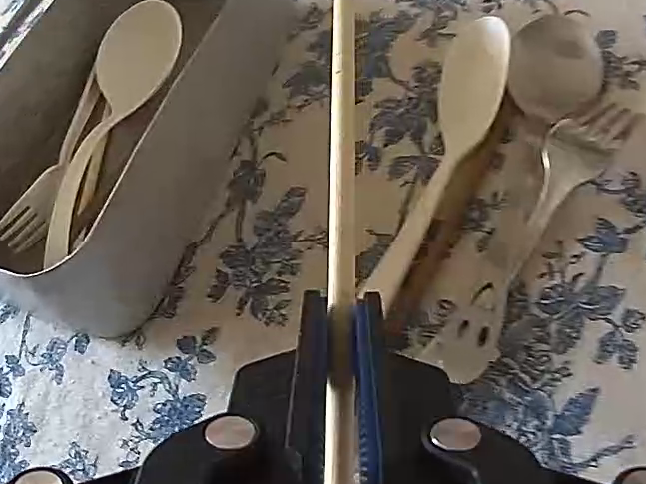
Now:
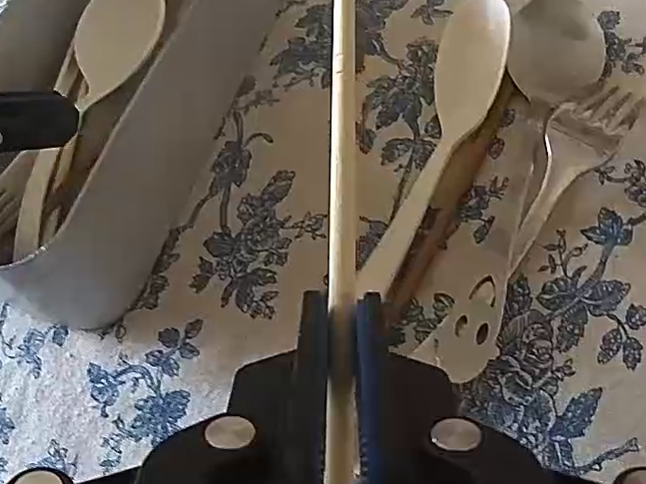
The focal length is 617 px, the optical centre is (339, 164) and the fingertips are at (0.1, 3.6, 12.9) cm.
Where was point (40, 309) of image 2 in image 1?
[61, 319]
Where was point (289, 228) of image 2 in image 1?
[300, 240]
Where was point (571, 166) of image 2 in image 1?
[568, 178]
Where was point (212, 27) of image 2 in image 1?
[226, 51]
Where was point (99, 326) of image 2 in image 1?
[119, 335]
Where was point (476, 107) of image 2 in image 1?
[478, 124]
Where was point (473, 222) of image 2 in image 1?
[475, 232]
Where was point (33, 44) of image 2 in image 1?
[55, 67]
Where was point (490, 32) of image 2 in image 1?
[492, 53]
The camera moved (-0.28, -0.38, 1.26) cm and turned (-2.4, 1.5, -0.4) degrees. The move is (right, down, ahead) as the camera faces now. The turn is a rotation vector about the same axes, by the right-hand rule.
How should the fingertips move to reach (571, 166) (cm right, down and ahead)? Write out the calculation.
In image 1: (568, 178)
Lens distortion: small
Corrected for the turn = (568, 178) rotated by (2.4, -1.5, 0.4) degrees = (550, 154)
Parallax in x = 550 - 571 = -21 px
Pixels from centre = 550 - 339 = 211 px
Depth = (focal length * move right - pixels from centre * move ahead) / parallax = (617 * (-0.28) - 211 * 1.26) / (-21) = (-172.76 - 265.86) / (-21) = -438.62 / (-21) = 20.9 cm
Right of the camera ≈ 8.3 cm
Down from the camera ≈ 0.1 cm
From the fingertips = (right, down, depth) - fingertips = (8.3, 0.1, 20.9) - (0.1, 3.6, 12.9) = (8.2, -3.5, 8.0) cm
Is that point where the fingertips would close? no
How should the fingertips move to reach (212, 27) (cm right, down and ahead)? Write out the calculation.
In image 1: (226, 51)
Lens distortion: small
Corrected for the turn = (226, 51) rotated by (2.4, -1.5, 0.4) degrees = (209, 23)
Parallax in y = 23 - 27 = -4 px, too small to triangulate
Depth ≈ 24.6 cm
Right of the camera ≈ -5.2 cm
Down from the camera ≈ -5.6 cm
From the fingertips = (right, down, depth) - fingertips = (-5.2, -5.6, 24.6) - (0.1, 3.6, 12.9) = (-5.3, -9.2, 11.7) cm
Is that point where the fingertips would close? no
